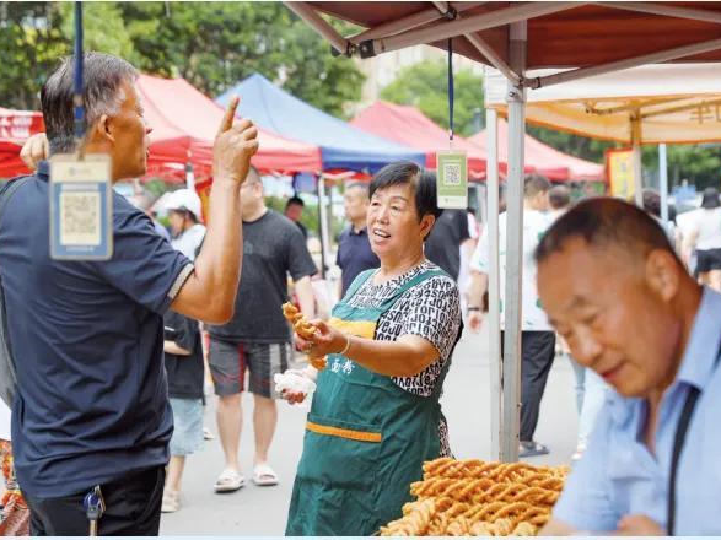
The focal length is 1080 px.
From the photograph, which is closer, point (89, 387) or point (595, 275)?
point (595, 275)

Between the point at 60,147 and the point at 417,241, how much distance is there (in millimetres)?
1305

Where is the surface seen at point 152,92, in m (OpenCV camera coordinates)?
(-2.08, -1.78, 10.83)

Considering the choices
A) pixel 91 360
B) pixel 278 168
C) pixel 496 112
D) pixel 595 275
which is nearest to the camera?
pixel 595 275

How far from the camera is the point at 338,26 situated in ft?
74.8

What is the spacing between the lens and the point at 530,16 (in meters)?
2.69

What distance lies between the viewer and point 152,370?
253cm

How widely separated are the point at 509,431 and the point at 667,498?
2279 mm

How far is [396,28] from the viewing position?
292 centimetres

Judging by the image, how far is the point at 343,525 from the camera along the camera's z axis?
3255 mm

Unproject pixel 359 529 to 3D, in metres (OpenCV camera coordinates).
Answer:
(0.00, 0.78, 3.23)

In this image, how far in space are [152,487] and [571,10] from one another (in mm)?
1808

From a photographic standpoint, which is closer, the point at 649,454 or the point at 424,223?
the point at 649,454

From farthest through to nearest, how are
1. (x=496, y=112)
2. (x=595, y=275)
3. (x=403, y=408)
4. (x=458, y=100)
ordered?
(x=458, y=100) > (x=496, y=112) > (x=403, y=408) > (x=595, y=275)

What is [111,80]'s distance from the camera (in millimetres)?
2523

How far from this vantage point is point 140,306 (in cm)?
246

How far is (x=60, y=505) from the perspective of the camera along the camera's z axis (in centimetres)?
245

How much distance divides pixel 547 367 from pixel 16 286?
5.28 meters

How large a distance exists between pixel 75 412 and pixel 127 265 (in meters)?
0.36

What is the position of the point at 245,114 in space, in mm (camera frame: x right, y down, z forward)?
(-1411, -1899, 13196)

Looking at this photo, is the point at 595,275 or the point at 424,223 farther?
the point at 424,223

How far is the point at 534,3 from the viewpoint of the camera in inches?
103

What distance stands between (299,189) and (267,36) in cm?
1473
